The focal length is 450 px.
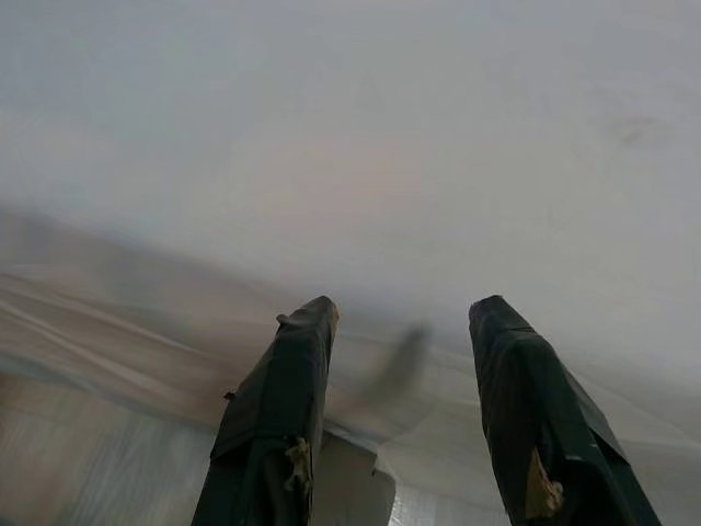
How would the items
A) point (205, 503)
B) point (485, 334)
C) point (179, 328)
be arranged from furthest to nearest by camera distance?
point (179, 328) → point (485, 334) → point (205, 503)

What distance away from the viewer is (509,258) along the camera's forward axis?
5.56 inches

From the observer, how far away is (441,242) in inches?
5.65

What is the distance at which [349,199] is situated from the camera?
5.95 inches

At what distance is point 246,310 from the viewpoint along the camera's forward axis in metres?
0.163

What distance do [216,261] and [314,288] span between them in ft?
0.115

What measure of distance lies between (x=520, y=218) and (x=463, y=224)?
0.065 feet

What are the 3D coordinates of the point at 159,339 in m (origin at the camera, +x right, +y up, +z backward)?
(-0.093, -0.040, -0.215)

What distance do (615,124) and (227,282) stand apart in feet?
0.524

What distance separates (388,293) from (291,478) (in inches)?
3.14

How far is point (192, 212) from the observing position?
5.88 inches

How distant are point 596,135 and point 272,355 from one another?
15.8cm

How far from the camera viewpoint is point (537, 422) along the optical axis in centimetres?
6.5

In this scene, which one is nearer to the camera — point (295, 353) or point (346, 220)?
point (295, 353)

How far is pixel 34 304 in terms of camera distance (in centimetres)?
21.7

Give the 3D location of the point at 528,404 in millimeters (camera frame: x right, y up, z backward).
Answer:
(27, -23, -68)

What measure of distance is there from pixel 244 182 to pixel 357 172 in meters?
0.039

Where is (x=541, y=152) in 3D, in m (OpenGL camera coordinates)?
(0.070, 0.038, -0.164)

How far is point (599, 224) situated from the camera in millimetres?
150

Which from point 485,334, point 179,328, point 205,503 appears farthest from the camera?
point 179,328

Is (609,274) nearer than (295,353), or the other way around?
(295,353)

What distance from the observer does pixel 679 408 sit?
136 mm
